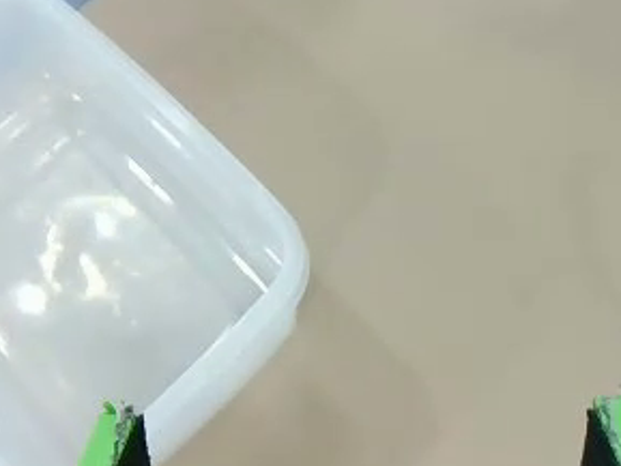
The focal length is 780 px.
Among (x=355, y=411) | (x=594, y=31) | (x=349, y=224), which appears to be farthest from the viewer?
(x=594, y=31)

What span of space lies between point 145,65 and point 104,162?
0.298 ft

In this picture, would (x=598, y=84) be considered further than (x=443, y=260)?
Yes

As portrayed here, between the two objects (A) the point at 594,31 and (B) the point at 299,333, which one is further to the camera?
(A) the point at 594,31

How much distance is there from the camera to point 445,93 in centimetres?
54.8

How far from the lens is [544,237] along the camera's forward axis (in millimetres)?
495

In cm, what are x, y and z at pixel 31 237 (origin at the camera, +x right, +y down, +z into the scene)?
(-20.3, 0.4, 54.2)

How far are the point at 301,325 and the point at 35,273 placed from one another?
0.196 metres

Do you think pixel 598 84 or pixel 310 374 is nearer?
pixel 310 374

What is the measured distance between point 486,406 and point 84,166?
330 millimetres

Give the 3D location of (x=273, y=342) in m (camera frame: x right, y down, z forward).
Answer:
(-0.022, 0.064, 0.451)

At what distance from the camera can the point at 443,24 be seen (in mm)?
573

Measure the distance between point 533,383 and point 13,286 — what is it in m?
0.359

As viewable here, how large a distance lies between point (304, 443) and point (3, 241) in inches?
10.41

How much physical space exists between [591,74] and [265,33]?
251 millimetres

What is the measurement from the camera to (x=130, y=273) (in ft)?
1.709

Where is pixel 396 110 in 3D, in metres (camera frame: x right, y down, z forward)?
(0.061, -0.087, 0.548)

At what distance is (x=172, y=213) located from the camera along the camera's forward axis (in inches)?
21.07

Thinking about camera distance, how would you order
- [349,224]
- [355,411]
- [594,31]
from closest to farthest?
[355,411]
[349,224]
[594,31]

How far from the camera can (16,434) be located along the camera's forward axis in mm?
459

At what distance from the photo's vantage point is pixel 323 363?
482 millimetres

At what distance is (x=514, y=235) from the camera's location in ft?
1.636

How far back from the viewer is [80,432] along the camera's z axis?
47.9cm
